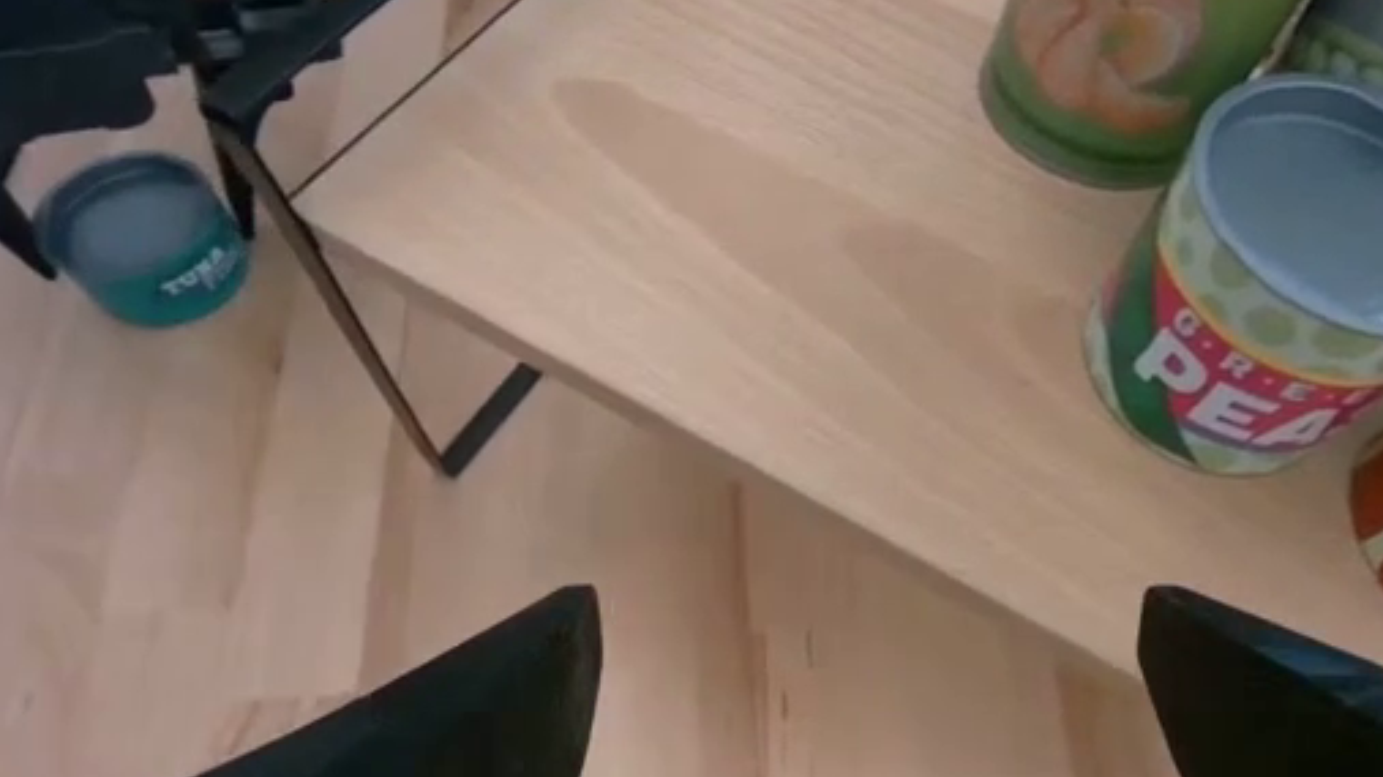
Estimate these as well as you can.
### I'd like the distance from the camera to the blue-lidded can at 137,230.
Roughly 34.4cm.

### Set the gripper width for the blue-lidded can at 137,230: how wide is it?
6.1cm

